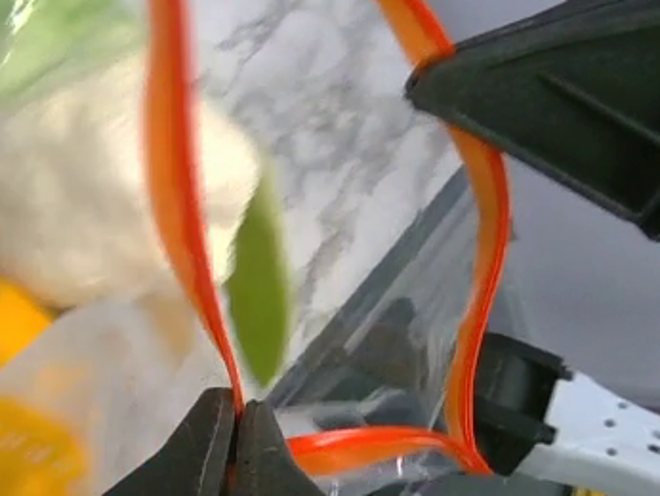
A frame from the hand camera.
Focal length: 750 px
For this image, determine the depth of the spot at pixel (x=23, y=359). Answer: That's 19.5 cm.
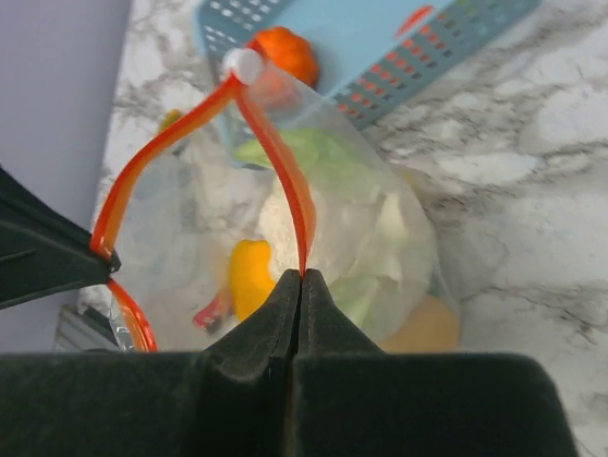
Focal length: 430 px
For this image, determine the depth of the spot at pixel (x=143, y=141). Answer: That's 67.5 cm.
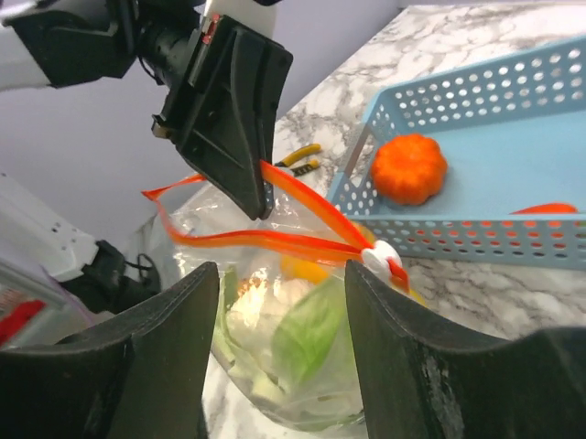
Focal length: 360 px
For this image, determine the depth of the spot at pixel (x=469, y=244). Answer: That's 31.6 cm.
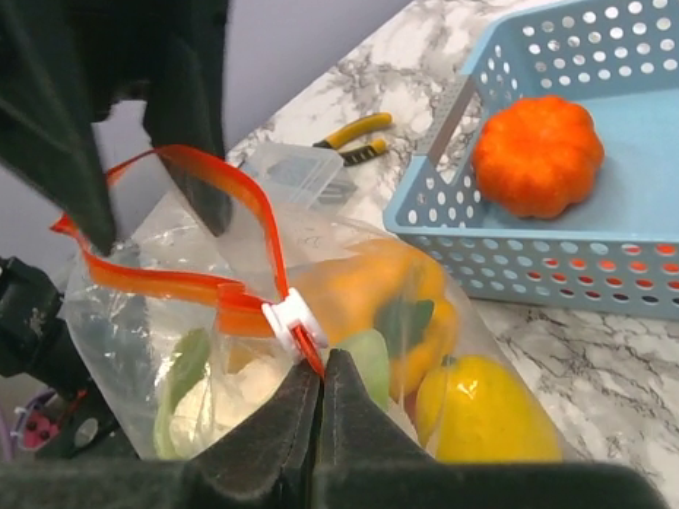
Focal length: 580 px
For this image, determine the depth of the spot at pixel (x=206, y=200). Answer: That's 23.5 cm.
